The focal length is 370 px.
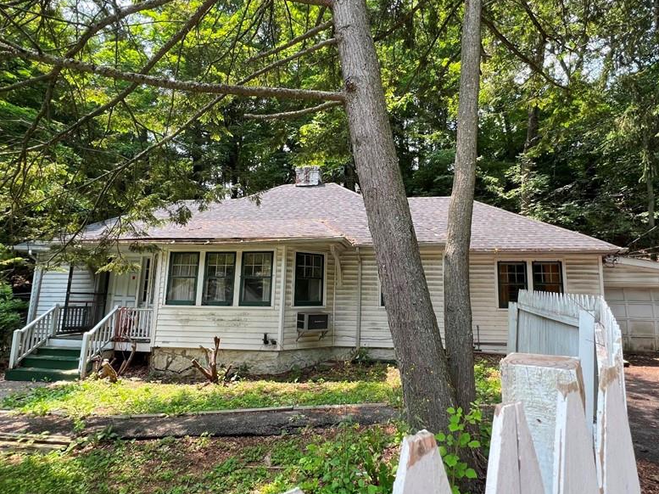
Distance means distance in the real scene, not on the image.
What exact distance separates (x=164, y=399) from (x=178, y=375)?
2588 mm

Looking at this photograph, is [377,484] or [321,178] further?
[321,178]

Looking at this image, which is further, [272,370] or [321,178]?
[321,178]

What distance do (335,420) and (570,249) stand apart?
7.45 m

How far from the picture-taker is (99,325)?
9.63 metres

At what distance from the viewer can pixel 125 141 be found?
44.8 feet

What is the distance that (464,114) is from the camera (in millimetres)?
3665

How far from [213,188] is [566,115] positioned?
6.31 m

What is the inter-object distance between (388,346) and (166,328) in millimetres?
5647

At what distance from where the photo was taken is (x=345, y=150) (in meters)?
5.11

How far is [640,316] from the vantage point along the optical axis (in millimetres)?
10158

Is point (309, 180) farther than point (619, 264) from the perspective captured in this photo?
Yes

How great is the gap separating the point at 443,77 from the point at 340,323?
6577 mm

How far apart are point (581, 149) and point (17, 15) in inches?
768

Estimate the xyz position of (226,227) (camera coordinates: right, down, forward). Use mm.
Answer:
(-2660, -490, 10031)

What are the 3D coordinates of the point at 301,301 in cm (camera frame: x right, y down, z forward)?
(-67, 143, 965)

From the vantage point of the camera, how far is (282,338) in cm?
900

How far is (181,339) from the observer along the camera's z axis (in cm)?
952

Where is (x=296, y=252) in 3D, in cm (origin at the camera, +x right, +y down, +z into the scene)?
(-80, 15, 959)

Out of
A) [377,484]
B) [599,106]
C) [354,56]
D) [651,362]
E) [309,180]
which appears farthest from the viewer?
[309,180]

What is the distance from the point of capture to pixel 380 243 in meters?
2.90

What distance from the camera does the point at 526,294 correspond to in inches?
184

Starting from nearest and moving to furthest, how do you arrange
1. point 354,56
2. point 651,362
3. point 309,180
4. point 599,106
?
1. point 354,56
2. point 599,106
3. point 651,362
4. point 309,180
